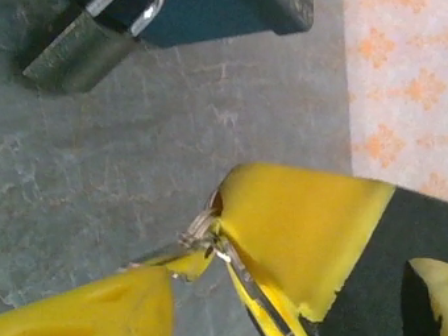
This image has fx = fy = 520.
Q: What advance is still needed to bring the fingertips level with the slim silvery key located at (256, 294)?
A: 15 mm
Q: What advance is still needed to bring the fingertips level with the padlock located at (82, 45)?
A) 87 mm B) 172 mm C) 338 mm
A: A) 87 mm
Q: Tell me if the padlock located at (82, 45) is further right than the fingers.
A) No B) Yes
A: A) No
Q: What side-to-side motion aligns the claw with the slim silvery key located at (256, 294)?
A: 8 mm left
